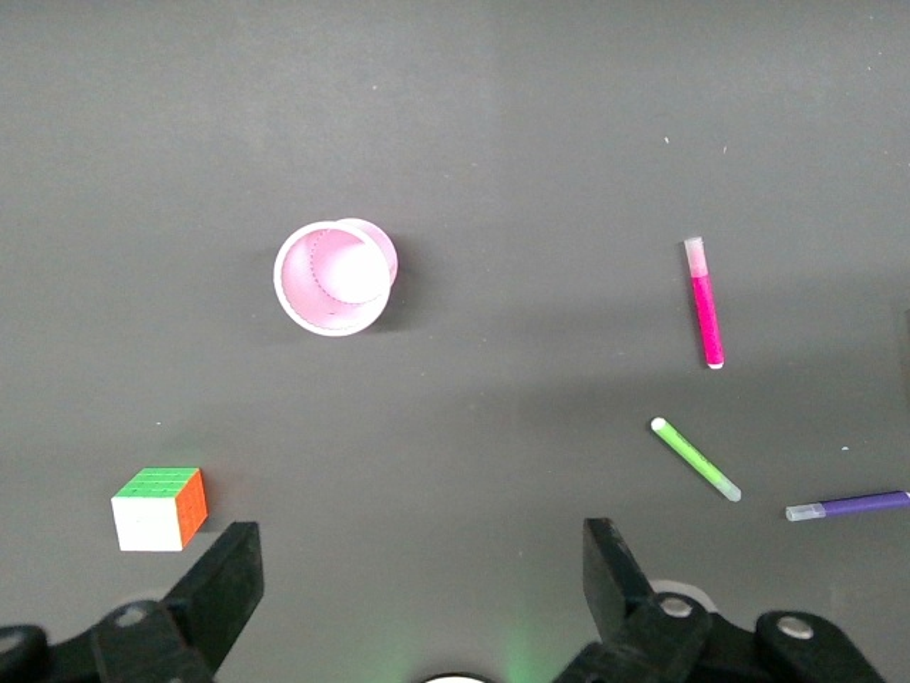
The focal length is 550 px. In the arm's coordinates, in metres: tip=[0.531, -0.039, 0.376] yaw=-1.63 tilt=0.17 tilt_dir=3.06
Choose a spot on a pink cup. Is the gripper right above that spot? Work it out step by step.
Pink cup: pixel (336, 266)
Spot straight below the gripper: (449, 311)
Offset right in the image ≈ -0.106 m
Offset up in the image ≈ 0.048 m
Image right, in the arm's axes = (cos(yaw), sin(yaw)) = (cos(-1.63), sin(-1.63)) = (-0.059, -0.998)
Image up, in the arm's axes = (-sin(yaw), cos(yaw)) = (0.998, -0.059)
Move = offset right × image right + offset up × image up = -0.106 × (-0.059, -0.998) + 0.048 × (0.998, -0.059) = (0.054, 0.103) m
Goal = tip + move = (0.531, -0.039) + (0.054, 0.103) = (0.585, 0.064) m
Distance to move = √(0.054² + 0.103²) = 0.116 m
Lined up (within 0.02 m)? 0.116 ≥ 0.02, so no
